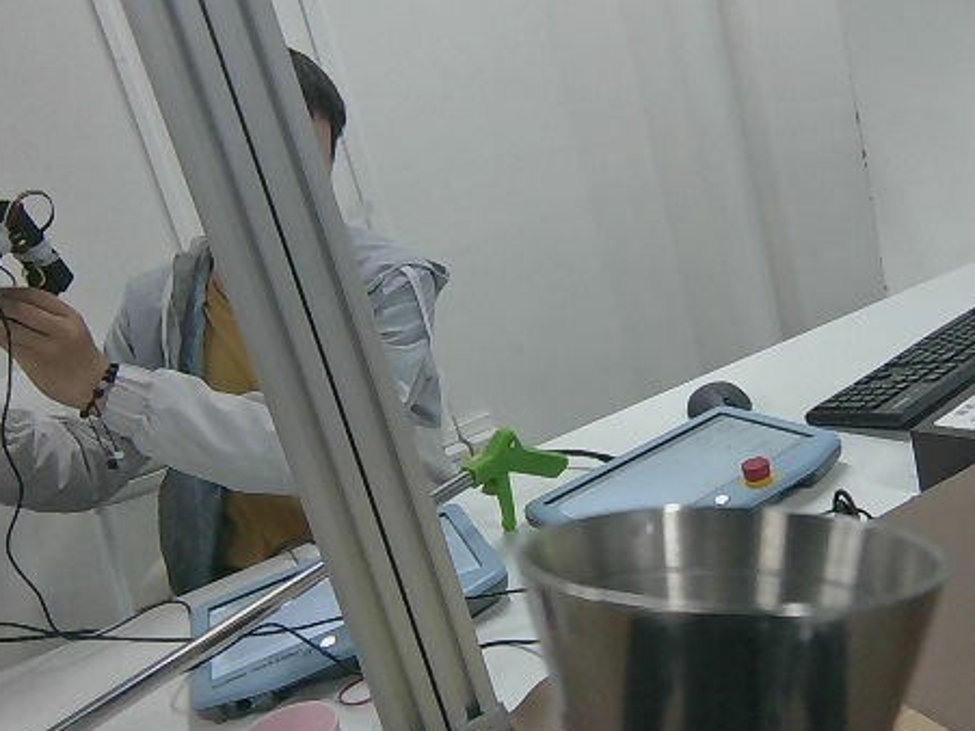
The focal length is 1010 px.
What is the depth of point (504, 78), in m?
2.593
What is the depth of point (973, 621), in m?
0.593
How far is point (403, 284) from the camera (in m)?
1.337
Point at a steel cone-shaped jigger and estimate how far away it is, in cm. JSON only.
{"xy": [736, 647], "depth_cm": 15.8}
